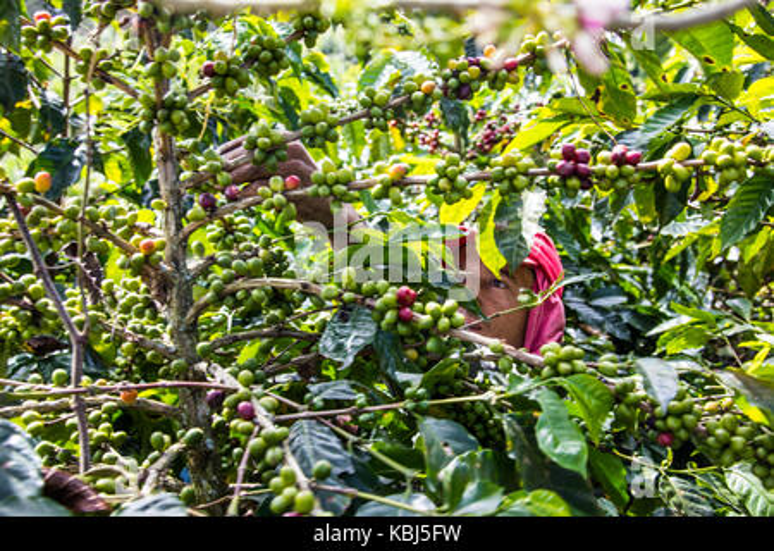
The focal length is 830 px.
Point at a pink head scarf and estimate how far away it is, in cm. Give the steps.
Position in the image: (544, 278)
Opposite edges: (535, 235), (554, 341)
Size in the image = sqrt((554 - 535)^2 + (341 - 235)^2) = 108 px
True size ≈ 19.2 cm
Depth = focal length * true size / size in the image = 830 * 19.2 / 108 = 147.6 cm
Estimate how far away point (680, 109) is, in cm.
108.4
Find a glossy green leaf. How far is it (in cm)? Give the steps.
Position in the image: (559, 434)
Opposite edges: (540, 390), (582, 476)
Size in the image = sqrt((582 - 540)^2 + (476 - 390)^2) = 96 px
True size ≈ 9.0 cm
Depth = focal length * true size / size in the image = 830 * 9.0 / 96 = 77.8 cm
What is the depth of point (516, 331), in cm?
152.3
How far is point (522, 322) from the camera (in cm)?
152.6
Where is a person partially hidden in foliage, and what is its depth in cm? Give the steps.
Position in the image: (487, 286)
Opposite edges: (222, 148), (563, 321)
Size in the image = sqrt((563 - 222)^2 + (321 - 148)^2) = 382 px
True size ≈ 67.7 cm
Depth = focal length * true size / size in the image = 830 * 67.7 / 382 = 147.1 cm
